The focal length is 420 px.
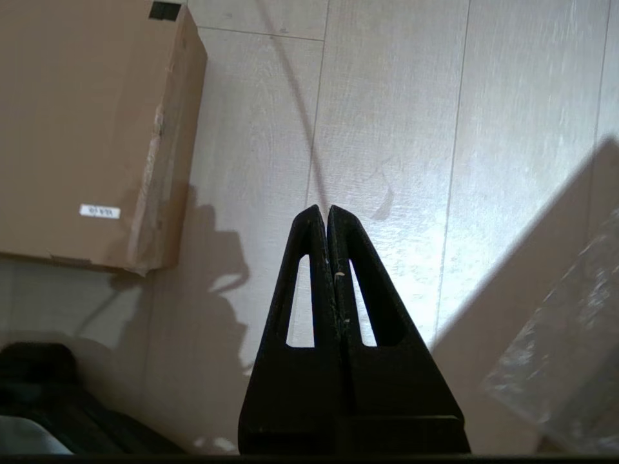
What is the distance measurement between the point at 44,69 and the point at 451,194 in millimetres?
533

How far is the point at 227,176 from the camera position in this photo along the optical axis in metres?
0.592

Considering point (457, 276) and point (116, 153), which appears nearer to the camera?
point (116, 153)

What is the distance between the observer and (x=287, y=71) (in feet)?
1.966

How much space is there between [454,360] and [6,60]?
67.2 centimetres

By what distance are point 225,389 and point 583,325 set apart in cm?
51.7

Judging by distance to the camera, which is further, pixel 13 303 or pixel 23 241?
pixel 13 303

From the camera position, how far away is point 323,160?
23.51 inches

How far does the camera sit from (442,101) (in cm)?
60.6

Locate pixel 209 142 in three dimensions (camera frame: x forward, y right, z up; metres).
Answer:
(0.592, -0.144, 0.130)

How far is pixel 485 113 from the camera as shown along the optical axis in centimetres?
60.8

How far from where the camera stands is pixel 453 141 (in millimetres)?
605

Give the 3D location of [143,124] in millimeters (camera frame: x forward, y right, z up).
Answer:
(433, -177, 114)

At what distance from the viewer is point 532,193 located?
1.994 ft

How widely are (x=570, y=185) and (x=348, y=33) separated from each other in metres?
0.389

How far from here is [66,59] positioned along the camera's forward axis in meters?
0.442

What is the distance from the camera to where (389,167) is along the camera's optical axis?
60.0 centimetres

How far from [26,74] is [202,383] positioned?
44.3 cm

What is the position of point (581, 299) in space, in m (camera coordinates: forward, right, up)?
(0.606, 0.389, -0.096)

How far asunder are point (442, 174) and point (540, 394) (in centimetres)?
34.0

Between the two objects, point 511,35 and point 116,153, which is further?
point 511,35
